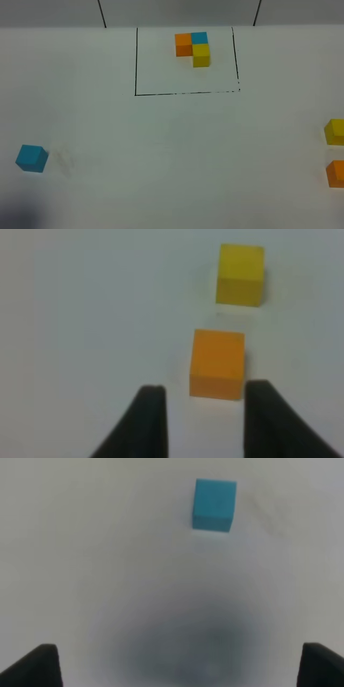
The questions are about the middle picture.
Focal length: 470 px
(1) Hey, is the orange block located at <218, 364> within 32 centimeters of your fingertips right now? Write 1 for yes and 0 for no.
Solution: 1
(2) Can you tell me the distance from the gripper's fingers to the yellow block located at <240, 274>? Tell me briefly.
Solution: Measured at the fingertips, my distance to the yellow block located at <240, 274> is 30.0 centimeters.
